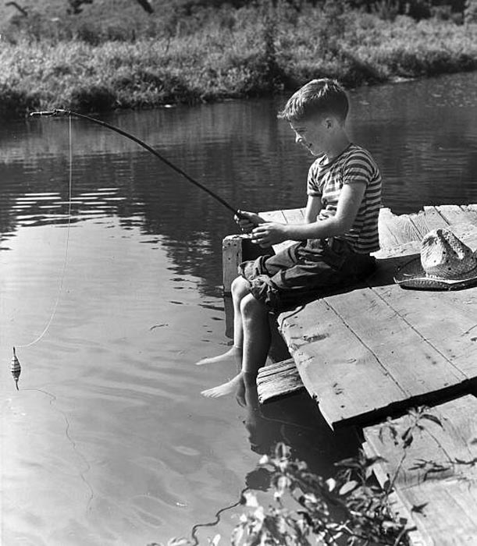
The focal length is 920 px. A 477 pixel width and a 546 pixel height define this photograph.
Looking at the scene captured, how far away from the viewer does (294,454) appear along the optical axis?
3.67 metres

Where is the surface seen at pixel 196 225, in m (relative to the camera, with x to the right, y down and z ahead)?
(-0.36, -0.41, 7.88)

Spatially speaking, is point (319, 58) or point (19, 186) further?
point (319, 58)

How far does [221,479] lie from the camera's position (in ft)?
11.5

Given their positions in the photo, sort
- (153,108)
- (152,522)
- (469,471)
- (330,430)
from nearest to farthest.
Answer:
(469,471) → (152,522) → (330,430) → (153,108)

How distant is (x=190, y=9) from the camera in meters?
34.8

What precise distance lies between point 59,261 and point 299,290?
3.14m

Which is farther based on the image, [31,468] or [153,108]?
[153,108]

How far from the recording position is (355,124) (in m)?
15.0

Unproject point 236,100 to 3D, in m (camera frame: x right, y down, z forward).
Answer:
(-0.05, -3.93, 20.86)

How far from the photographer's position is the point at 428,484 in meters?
2.58

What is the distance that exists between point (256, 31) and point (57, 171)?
14232mm

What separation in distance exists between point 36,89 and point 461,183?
12.0 metres

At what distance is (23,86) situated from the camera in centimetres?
1920

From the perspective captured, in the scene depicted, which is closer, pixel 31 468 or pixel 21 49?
pixel 31 468

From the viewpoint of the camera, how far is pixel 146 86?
20.3 meters

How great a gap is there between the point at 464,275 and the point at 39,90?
53.6 feet

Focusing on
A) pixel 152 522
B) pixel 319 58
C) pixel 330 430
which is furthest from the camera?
pixel 319 58

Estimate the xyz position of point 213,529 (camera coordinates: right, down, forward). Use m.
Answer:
(-0.09, 0.88, 3.15)

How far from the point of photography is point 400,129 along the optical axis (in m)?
14.1

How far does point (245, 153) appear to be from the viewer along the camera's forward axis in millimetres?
12164

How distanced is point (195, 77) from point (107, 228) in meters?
14.1

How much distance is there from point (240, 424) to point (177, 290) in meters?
2.12
